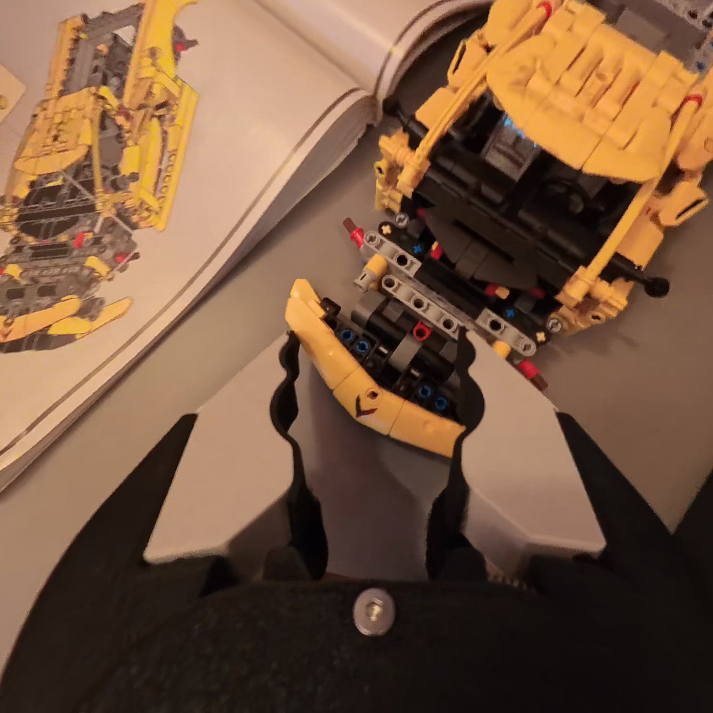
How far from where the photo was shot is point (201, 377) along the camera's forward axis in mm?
169

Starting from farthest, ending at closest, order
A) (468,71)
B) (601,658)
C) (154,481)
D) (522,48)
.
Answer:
(468,71)
(522,48)
(154,481)
(601,658)

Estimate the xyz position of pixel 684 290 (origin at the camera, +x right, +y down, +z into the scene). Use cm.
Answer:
(17.4, -3.5, 17.5)

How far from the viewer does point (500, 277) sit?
136 millimetres

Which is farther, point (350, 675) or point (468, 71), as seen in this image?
point (468, 71)

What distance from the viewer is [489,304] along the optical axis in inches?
5.80

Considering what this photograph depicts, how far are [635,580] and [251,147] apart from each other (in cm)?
20.0

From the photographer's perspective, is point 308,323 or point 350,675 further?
point 308,323

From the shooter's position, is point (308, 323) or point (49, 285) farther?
point (49, 285)

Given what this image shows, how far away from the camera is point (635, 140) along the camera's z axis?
116mm

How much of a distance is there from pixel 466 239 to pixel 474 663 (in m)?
0.132

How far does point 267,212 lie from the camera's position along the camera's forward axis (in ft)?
0.569

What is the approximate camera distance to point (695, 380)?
16.5 cm

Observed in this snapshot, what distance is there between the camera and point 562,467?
72 millimetres

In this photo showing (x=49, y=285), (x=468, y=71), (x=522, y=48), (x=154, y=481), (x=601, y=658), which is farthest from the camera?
(x=49, y=285)

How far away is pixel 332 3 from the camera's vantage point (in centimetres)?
17.9

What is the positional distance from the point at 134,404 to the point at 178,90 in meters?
0.147

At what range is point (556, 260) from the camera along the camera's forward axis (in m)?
0.125

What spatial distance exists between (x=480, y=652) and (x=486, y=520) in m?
0.025

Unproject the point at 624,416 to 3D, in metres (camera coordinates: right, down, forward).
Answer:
(0.131, 0.030, 0.162)

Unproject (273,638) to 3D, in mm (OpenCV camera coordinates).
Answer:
(-11, 37, 47)

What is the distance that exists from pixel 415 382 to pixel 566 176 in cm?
9.9
